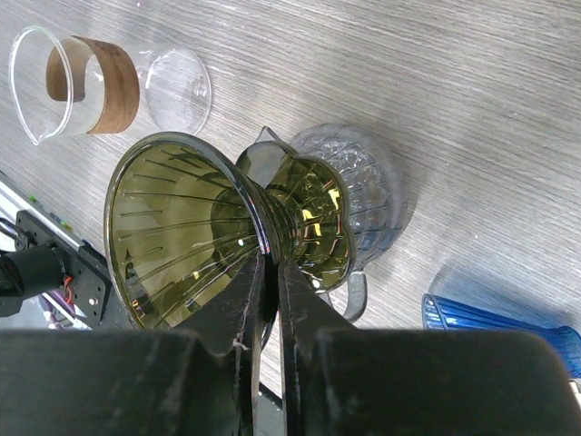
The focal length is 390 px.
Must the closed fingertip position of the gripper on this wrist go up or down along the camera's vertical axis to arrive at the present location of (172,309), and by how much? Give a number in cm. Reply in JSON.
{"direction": "down", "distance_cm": 2.5}

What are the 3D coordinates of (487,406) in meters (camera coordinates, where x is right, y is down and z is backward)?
(0.015, 0.015, -0.031)

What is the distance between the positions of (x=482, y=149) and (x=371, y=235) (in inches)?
3.62

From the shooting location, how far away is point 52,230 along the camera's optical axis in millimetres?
519

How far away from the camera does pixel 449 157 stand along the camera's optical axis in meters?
0.269

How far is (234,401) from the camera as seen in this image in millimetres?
56

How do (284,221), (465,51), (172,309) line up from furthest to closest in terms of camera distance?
1. (465,51)
2. (172,309)
3. (284,221)

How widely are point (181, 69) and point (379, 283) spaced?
0.261 m

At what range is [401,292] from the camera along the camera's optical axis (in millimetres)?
304

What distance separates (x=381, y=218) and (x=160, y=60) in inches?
10.34

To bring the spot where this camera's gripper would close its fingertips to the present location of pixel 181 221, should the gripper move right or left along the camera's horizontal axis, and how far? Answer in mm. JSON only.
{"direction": "left", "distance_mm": 45}

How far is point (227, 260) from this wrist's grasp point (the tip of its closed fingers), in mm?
48

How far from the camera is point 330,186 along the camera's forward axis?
17.7cm

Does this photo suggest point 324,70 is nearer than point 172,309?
No

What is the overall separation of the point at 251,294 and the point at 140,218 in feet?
0.329

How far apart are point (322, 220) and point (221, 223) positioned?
5.1 centimetres

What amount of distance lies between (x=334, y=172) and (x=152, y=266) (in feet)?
0.312

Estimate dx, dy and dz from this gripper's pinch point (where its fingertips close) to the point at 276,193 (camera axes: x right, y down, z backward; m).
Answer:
(0.001, -0.028, -0.021)

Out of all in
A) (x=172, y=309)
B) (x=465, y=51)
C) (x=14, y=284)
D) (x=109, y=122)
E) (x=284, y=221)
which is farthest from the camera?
(x=14, y=284)

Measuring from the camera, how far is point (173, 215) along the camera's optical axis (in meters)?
0.185

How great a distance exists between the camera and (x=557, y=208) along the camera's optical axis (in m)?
0.245

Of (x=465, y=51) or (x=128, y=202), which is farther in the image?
(x=465, y=51)

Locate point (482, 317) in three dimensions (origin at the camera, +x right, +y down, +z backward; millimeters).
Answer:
(121, 63, -251)

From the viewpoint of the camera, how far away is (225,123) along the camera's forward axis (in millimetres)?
352

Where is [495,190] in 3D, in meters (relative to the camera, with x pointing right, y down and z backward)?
(0.134, -0.018, -0.260)

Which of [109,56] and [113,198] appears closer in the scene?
[113,198]

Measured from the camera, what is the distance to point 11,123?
52.2cm
